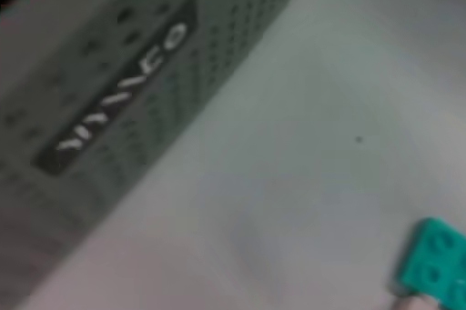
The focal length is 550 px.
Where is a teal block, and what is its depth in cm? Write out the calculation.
Position in the image: (448, 267)
Opposite edges: (431, 296), (465, 236)
Span in the image = sqrt((465 - 431)**2 + (296 - 236)**2) = 69 px
True span ~ 2.9 cm
Distance = focal length * true span / span in the image = 550 * 2.9 / 69 = 23.1 cm
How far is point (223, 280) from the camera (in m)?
0.227
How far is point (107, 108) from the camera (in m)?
0.143
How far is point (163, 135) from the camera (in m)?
0.210
